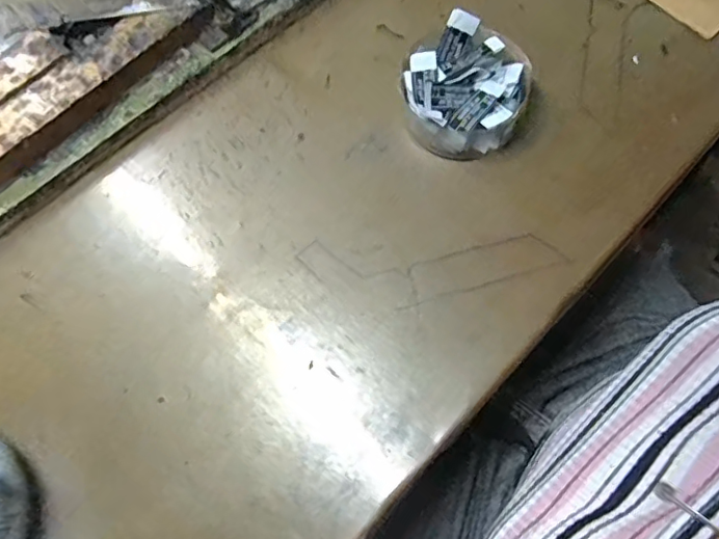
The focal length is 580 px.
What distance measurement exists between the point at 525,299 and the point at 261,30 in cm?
31.0

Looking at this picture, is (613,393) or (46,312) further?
(46,312)

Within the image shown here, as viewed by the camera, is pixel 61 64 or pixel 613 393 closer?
pixel 613 393

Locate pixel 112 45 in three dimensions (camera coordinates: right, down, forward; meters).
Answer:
(-0.186, -0.173, 0.459)

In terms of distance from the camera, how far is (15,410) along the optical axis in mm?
414

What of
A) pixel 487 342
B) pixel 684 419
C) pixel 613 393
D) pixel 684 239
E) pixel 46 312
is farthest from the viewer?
pixel 684 239

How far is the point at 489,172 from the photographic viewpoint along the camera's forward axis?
43.3 centimetres

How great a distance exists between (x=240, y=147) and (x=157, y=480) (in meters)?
0.245

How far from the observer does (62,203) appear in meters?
0.466

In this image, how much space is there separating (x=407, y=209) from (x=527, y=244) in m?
0.093

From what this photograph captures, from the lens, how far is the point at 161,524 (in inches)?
15.20

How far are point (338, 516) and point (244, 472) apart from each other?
6.6 cm

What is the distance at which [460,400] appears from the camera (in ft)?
1.265

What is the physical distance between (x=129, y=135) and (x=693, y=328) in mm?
418

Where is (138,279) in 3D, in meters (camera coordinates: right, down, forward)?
(-0.158, 0.006, 0.441)

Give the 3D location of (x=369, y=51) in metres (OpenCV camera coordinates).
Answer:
(0.010, -0.187, 0.487)

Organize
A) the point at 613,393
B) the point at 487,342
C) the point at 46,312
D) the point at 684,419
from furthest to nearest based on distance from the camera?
the point at 46,312 > the point at 487,342 > the point at 613,393 > the point at 684,419

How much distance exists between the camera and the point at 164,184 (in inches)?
18.25

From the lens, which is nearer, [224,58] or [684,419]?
[684,419]

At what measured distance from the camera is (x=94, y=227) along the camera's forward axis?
0.459 metres

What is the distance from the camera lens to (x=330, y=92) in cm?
47.7

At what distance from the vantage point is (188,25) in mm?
474

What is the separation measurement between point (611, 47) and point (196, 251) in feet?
1.219
